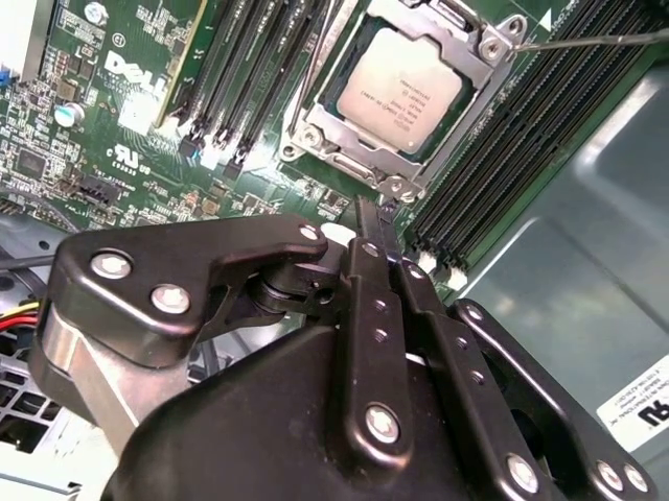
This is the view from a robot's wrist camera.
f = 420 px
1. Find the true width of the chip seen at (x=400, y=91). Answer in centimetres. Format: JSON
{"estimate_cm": 4.3}
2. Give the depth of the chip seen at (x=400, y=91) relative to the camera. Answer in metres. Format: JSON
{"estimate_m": 0.173}
